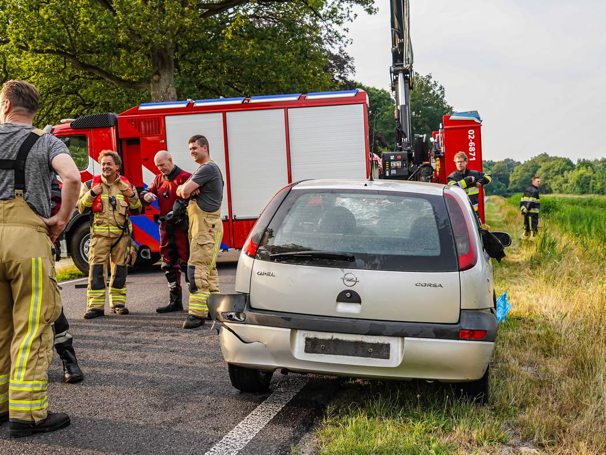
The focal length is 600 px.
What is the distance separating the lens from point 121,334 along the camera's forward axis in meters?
5.86

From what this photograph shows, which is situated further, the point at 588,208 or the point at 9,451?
the point at 588,208

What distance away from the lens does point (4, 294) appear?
3389 millimetres

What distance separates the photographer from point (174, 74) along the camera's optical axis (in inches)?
712

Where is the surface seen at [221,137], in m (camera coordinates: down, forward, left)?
(-1.58, 10.53, 1.42)

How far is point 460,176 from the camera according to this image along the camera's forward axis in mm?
10267

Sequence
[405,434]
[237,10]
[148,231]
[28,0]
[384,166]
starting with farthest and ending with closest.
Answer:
[237,10]
[28,0]
[384,166]
[148,231]
[405,434]

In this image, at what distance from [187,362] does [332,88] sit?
871 inches

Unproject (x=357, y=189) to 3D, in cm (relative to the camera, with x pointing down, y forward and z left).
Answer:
(-24, 379, -35)

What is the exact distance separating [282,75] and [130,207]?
42.7 feet

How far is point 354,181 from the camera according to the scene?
3965 mm

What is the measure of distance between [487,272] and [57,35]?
1619 cm

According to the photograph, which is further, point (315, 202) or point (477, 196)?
point (477, 196)

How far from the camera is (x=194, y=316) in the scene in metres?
6.09

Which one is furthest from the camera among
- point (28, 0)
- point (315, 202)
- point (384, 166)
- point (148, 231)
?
point (28, 0)

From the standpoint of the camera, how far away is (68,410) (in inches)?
149

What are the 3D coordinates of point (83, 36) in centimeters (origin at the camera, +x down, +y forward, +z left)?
(-538, 1721, 620)

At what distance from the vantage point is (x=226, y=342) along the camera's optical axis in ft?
11.9

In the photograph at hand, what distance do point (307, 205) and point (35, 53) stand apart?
651 inches

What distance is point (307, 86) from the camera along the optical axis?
65.9ft

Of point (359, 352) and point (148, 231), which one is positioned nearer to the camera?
point (359, 352)

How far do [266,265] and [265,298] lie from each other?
195mm

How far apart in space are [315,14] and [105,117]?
11.9 m
